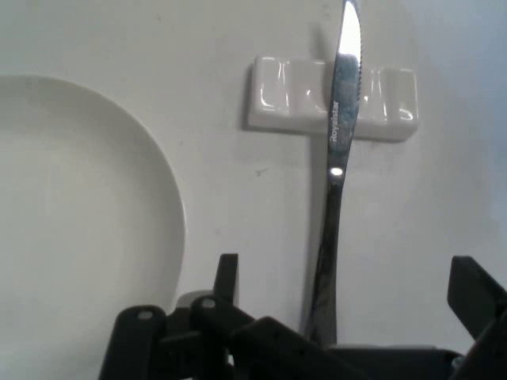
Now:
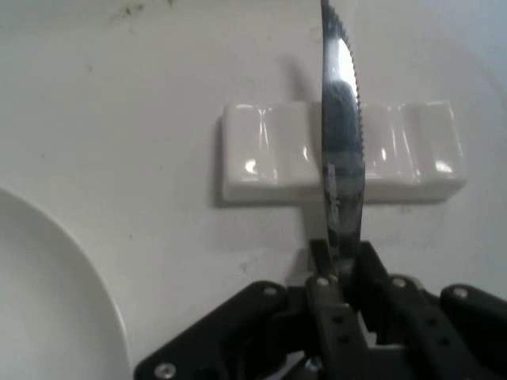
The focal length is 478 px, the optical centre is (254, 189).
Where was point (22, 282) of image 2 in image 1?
[107, 164]
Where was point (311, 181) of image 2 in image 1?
[313, 117]
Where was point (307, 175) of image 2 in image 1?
[310, 112]
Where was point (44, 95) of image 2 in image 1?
[123, 35]
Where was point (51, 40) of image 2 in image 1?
out of view
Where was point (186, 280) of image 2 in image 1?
[218, 177]
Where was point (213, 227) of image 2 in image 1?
[239, 143]
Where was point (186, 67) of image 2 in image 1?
[228, 25]
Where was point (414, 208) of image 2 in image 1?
[381, 145]
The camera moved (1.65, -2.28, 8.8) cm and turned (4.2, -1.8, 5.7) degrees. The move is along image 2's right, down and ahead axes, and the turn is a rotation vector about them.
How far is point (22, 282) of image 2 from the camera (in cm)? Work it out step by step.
Match in image 1: (107, 164)
Lens distortion: small
Without the rotation = (107, 164) rotated by (-4.2, 1.8, -5.7) degrees = (123, 213)
Parallax in x = 123 − 22 = 101 px
Pixels from centre = 123 − 254 = -131 px
Depth = (focal length × move right − pixels from centre × move ahead) / parallax = (478 × 1.65 − (-131) × 8.8) / 101 = (788.7 − (-1152.8)) / 101 = 1941.5 / 101 = 19.2 cm
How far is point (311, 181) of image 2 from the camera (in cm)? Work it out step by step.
Match in image 1: (313, 117)
Lens distortion: small
Without the rotation = (313, 117) rotated by (-4.2, 1.8, -5.7) degrees = (322, 146)
Parallax in y = 146 − 181 = -35 px
Pixels from centre = 146 − 189 = -43 px
Depth = (focal length × move down − pixels from centre × move ahead) / parallax = (478 × (-2.28) − (-43) × 8.8) / (-35) = (-1089.84 − (-378.4)) / (-35) = -711.44 / (-35) = 20.3 cm
